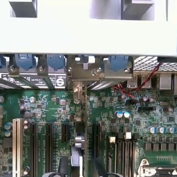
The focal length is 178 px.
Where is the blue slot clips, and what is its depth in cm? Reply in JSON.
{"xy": [26, 59], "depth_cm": 11.1}
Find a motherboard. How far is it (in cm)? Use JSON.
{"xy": [139, 120], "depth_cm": 23.7}
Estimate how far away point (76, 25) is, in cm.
8.3
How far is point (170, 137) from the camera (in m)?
0.238
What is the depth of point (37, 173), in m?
0.234
